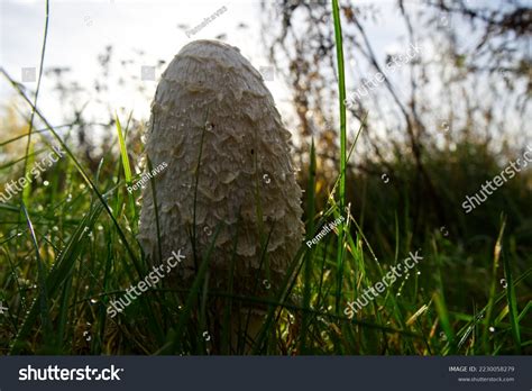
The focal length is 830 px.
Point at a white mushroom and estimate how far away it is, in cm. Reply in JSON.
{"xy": [222, 173], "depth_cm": 31.8}
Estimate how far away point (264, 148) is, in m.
0.326
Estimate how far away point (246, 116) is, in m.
0.324
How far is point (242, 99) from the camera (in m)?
0.326
